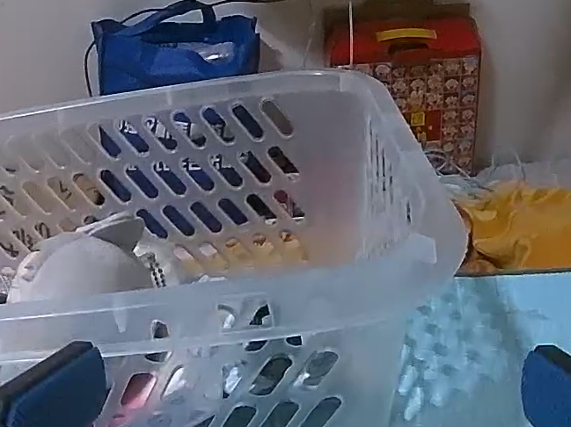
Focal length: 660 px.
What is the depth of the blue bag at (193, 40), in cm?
95.5
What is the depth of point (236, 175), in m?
0.35
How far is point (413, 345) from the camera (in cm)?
32.4
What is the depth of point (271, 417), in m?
0.23
